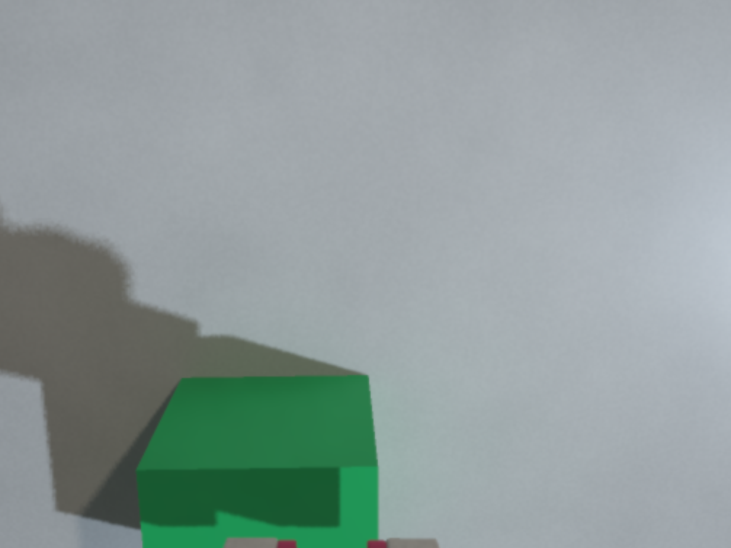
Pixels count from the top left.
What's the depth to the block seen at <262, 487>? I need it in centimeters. 11.1
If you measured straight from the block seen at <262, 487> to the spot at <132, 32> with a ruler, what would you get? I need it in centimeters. 7.5
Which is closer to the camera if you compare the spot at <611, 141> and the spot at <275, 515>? spot at <275, 515>
